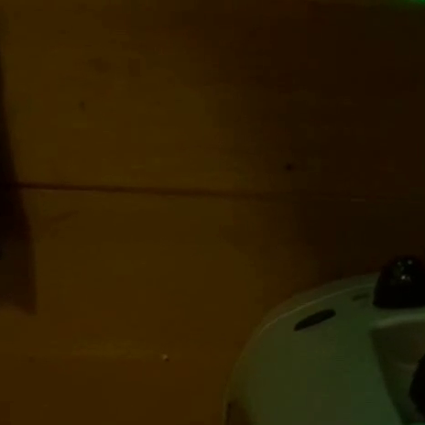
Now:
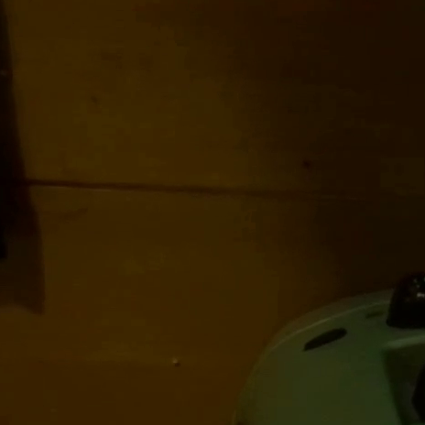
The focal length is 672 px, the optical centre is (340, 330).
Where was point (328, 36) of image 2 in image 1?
[308, 44]
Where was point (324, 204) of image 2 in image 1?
[306, 205]
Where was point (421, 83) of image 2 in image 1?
[398, 90]
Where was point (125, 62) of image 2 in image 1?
[112, 69]
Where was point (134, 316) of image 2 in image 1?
[124, 313]
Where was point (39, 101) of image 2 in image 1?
[29, 107]
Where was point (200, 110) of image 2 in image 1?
[185, 115]
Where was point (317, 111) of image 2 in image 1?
[298, 116]
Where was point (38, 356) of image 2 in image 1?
[31, 353]
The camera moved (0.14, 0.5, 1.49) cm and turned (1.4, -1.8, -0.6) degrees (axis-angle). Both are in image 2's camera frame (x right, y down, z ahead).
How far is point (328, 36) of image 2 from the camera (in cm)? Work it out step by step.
Same point in image 1: (308, 44)
Lens distortion: small
With the camera's turn undone = (308, 44) rotated by (-1.4, 1.8, 0.6) degrees = (332, 63)
Disparity in y = 63 - 36 = 27 px
Pixels from centre = 63 - 330 = -267 px
Depth = (focal length * move down - pixels from centre * move ahead) / disparity = (672 * 0.5 - (-267) * 1.49) / 27 = (336 - (-397.83)) / 27 = 733.83 / 27 = 27.2 cm
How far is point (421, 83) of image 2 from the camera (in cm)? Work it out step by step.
Same point in image 1: (398, 90)
Lens distortion: small
With the camera's turn undone = (398, 90) rotated by (-1.4, 1.8, 0.6) degrees = (421, 108)
Disparity in y = 108 - 83 = 25 px
Pixels from centre = 108 - 330 = -222 px
Depth = (focal length * move down - pixels from centre * move ahead) / disparity = (672 * 0.5 - (-222) * 1.49) / 25 = (336 - (-330.78)) / 25 = 666.78 / 25 = 26.7 cm
